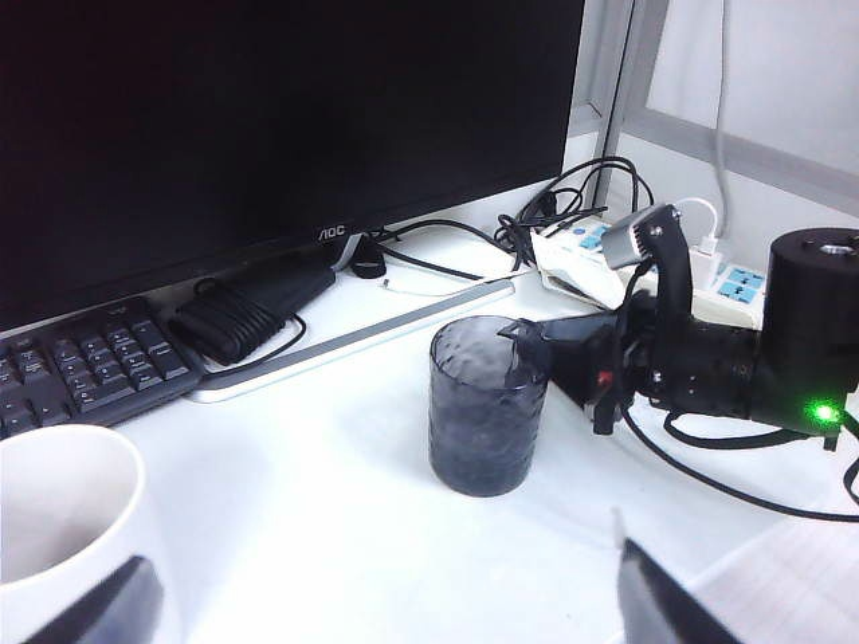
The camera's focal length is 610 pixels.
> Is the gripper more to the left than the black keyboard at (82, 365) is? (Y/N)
N
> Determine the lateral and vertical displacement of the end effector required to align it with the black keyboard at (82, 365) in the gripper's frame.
left by 26 centimetres, then down by 17 centimetres
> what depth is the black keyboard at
46 centimetres
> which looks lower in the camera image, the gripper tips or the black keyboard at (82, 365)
the gripper tips
